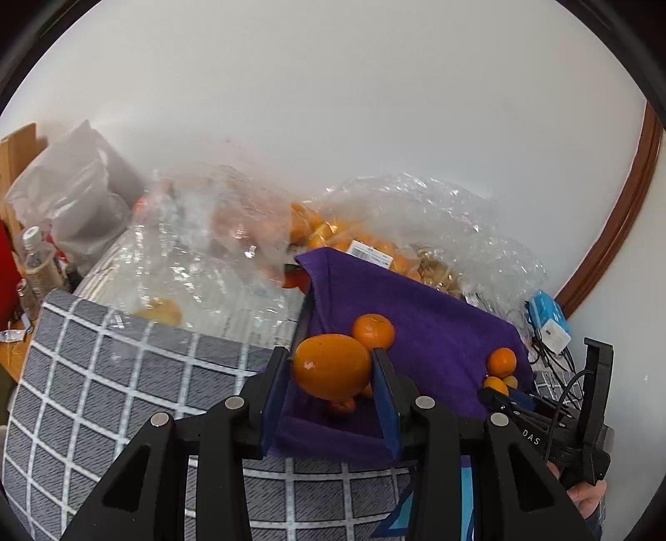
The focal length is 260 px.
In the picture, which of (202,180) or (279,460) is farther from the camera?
(202,180)

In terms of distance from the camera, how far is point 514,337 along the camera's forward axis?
0.314 meters

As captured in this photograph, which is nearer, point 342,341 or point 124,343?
point 342,341

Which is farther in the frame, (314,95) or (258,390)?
(314,95)

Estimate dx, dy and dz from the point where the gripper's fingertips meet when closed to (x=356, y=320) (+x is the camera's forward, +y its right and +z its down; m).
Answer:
(0.114, 0.026, -0.005)

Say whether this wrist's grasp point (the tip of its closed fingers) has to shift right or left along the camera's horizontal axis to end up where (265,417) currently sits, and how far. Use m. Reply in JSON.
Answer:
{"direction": "left", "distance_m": 0.020}

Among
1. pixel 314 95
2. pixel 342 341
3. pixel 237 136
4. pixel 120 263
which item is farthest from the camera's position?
pixel 237 136

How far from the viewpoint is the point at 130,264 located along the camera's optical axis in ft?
0.584

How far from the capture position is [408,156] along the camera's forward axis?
1.119 ft

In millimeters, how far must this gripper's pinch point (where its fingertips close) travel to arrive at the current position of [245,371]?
94

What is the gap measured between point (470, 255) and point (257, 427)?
1.328ft

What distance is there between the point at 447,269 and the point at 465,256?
5.0cm

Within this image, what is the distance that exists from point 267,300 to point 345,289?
100 millimetres

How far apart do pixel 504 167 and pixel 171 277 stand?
1.677 feet

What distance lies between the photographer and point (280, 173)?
361 mm

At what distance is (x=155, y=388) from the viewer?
149mm

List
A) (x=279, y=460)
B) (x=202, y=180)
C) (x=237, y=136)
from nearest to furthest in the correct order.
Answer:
(x=279, y=460)
(x=202, y=180)
(x=237, y=136)

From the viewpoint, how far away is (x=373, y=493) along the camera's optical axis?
148mm

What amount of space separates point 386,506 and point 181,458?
0.167 meters

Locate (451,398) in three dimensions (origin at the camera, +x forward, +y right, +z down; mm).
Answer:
(232, 129, 116)

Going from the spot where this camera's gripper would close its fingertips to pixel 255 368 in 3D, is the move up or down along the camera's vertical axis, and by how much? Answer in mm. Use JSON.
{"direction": "down", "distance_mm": 29}

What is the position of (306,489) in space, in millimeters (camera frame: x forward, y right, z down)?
(140, -16, 141)

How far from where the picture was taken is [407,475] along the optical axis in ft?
0.539

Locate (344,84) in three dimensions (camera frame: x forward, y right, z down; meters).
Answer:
(0.273, 0.021, -0.286)

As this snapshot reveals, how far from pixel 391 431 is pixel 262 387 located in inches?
1.86

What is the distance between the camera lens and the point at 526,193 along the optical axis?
35.6 cm

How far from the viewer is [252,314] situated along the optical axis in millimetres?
221
